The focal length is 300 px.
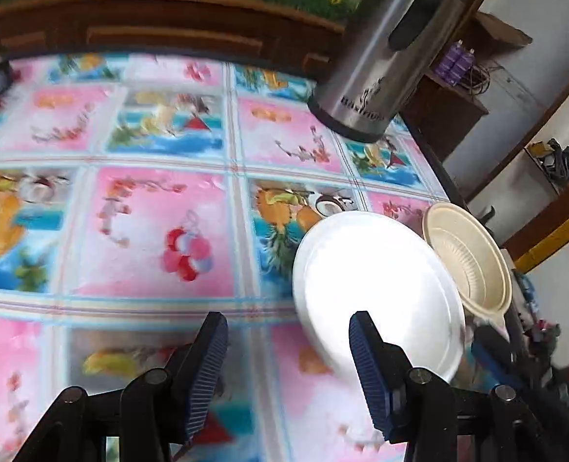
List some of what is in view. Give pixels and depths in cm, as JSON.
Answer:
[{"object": "tall steel thermos jug", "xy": [390, 43], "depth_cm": 28.2}, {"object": "tablecloth", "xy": [147, 233], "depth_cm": 22.2}, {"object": "white plates", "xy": [376, 282], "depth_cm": 24.7}]

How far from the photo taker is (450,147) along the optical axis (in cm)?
144.6

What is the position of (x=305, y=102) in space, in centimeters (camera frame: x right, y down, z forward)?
(3.2, -19.7, 43.2)

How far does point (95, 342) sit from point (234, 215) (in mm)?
157

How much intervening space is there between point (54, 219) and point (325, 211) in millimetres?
258

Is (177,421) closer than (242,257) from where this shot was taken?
Yes

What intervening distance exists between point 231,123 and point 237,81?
0.370 feet

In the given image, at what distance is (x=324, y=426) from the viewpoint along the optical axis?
7.15 inches

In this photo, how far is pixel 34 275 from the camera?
167 mm

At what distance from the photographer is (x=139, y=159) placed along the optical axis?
26.2 centimetres

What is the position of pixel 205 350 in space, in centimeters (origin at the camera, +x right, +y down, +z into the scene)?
(-2.6, 3.9, 9.1)

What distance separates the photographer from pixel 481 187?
3.589 feet

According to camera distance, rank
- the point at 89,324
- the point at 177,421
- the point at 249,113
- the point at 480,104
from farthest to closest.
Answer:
the point at 480,104
the point at 249,113
the point at 89,324
the point at 177,421

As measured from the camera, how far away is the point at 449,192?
0.43 m

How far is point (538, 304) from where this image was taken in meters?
0.92

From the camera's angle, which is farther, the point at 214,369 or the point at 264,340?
the point at 264,340

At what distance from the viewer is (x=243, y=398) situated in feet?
0.58

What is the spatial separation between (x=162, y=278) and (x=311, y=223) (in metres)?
0.15
